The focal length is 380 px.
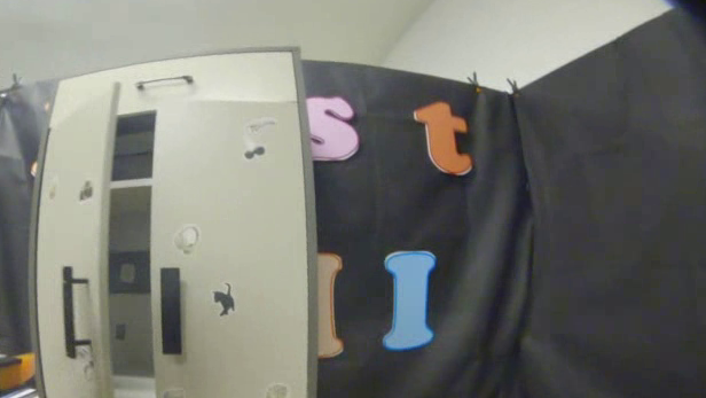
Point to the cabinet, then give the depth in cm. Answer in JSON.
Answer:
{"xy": [175, 281], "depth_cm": 53.0}

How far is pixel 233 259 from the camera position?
576 mm

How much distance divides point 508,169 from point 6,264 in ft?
5.445

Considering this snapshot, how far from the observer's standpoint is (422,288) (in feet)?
3.381

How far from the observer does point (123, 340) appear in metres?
0.692

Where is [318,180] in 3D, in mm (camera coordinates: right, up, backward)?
(-94, 58, -1020)

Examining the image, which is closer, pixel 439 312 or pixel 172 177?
pixel 172 177

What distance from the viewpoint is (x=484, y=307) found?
3.434 ft

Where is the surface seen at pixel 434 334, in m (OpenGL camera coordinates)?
(0.263, -0.429, -1.009)

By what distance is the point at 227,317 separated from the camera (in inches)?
21.53

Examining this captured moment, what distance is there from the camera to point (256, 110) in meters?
0.663

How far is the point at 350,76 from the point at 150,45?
1.800 m

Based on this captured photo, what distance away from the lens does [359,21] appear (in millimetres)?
2364

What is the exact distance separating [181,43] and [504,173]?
7.327 ft

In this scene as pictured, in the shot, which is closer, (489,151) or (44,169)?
(44,169)

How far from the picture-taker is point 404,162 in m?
1.118

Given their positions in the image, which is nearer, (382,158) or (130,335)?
(130,335)

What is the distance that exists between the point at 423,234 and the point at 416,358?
0.407m
